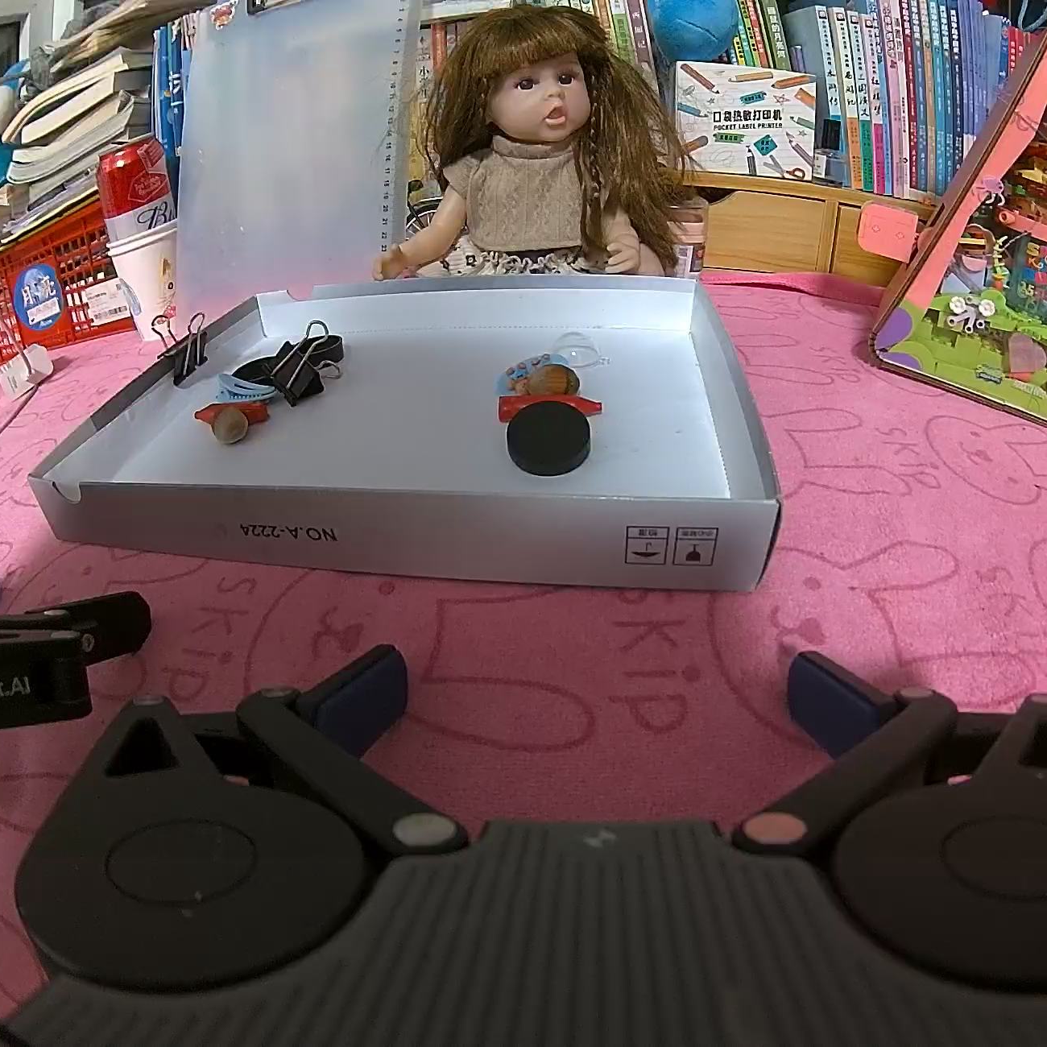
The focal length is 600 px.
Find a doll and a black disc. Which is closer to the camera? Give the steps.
Doll: at (557, 154), depth ≈ 35.2 cm
Black disc: at (548, 437), depth ≈ 23.6 cm
Compare the depths: 23.6 < 35.2
Answer: black disc
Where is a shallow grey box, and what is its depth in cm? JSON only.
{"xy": [687, 444], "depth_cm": 25.2}
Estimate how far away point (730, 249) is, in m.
0.456
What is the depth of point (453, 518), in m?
0.169
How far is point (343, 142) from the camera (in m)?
0.358
